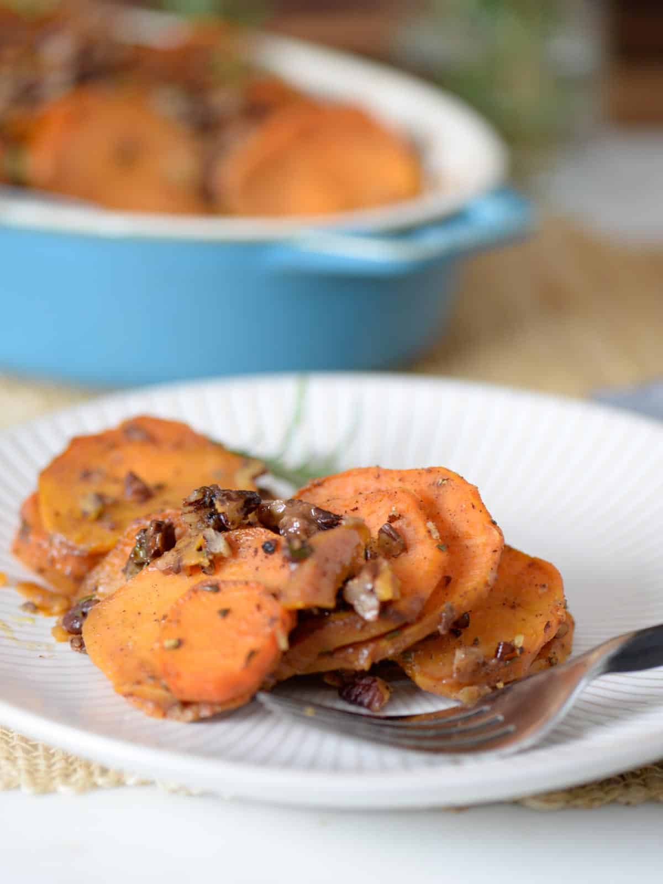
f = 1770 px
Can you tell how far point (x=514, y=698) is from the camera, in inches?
15.5 inches.
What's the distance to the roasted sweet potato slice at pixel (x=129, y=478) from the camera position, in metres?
0.473 metres.
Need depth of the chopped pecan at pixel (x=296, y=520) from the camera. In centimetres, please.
40.9 centimetres.
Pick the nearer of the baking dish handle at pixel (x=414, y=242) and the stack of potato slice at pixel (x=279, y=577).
The stack of potato slice.
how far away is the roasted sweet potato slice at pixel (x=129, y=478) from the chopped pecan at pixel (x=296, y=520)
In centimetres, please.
7.9 centimetres.
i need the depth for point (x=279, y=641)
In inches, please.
15.1 inches.
